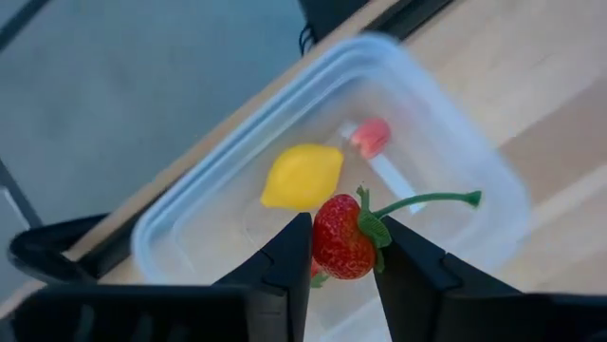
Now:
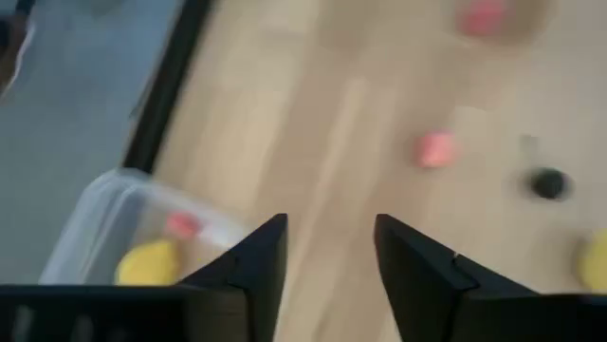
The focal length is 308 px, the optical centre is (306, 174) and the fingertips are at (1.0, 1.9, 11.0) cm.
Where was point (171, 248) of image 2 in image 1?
[342, 160]
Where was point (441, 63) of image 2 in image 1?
out of view
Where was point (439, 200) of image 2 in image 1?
out of view
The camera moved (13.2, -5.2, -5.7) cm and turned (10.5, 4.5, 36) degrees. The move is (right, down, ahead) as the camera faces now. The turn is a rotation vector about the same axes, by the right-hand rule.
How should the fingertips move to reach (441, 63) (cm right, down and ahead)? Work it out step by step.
Same point in image 1: out of view, so can't triangulate
Depth ≈ 26.6 cm
Right of the camera ≈ 11.8 cm
Down from the camera ≈ -9.7 cm
Offset = (right, down, depth) - fingertips = (11.8, -9.7, 26.6) - (1.0, 1.9, 11.0) = (10.8, -11.6, 15.6) cm
Between the fingers? no
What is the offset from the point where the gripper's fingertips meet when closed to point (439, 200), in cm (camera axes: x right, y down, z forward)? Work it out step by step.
Same point in image 1: out of view, so can't triangulate
Depth ≈ 25.5 cm
Right of the camera = (x - centre x) * depth / focal length = (439 - 306) * 25.5 / 308 = 11.0 cm
Down from the camera = (y - centre y) * depth / focal length = (200 - 174) * 25.5 / 308 = 2.2 cm
Offset = (right, down, depth) - fingertips = (11.0, 2.2, 25.5) - (1.0, 1.9, 11.0) = (10.0, 0.3, 14.5) cm
Between the fingers? no
